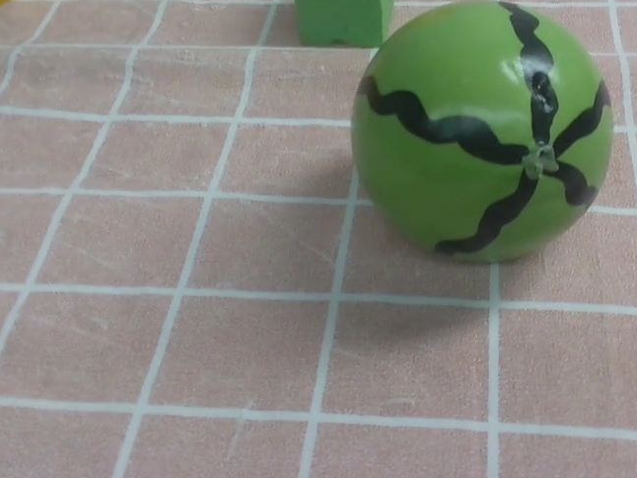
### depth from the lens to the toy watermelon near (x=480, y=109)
The toy watermelon near (x=480, y=109) sits about 23.1 centimetres away.

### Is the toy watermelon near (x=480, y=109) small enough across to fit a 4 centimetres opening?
No

